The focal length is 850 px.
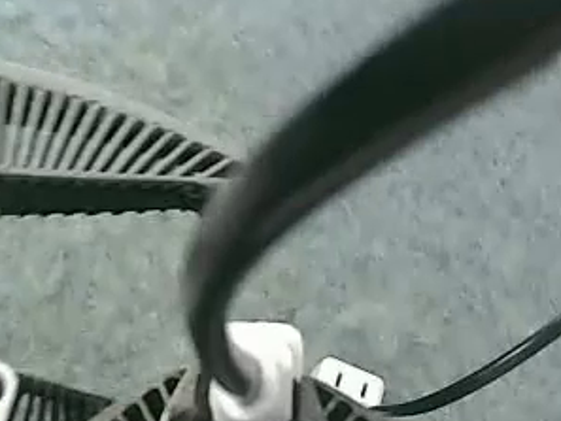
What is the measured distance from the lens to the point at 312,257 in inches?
16.39

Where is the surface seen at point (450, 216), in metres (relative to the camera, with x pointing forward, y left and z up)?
(0.456, -0.092, -0.003)

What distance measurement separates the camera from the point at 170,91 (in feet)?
1.468

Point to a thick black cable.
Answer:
[501,33]

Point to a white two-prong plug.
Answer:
[252, 386]

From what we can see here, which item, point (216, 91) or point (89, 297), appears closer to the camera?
point (89, 297)

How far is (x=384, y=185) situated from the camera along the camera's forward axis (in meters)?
0.455

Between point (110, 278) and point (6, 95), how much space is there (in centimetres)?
23.0

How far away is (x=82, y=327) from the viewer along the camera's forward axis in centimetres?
36.4

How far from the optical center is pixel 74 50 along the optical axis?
0.445 m

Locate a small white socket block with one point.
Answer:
(350,382)

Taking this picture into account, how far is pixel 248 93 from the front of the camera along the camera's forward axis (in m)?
0.462

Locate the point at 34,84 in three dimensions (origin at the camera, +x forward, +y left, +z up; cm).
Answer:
(15.9, 4.5, 2.3)

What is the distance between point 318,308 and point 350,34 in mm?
188

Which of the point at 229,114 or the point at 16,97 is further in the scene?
the point at 229,114

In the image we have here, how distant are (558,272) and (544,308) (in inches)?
1.04

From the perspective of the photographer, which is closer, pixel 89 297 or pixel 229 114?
pixel 89 297

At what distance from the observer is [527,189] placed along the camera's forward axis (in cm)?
48.3

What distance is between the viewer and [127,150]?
0.163m

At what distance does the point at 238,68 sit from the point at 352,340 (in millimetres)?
166
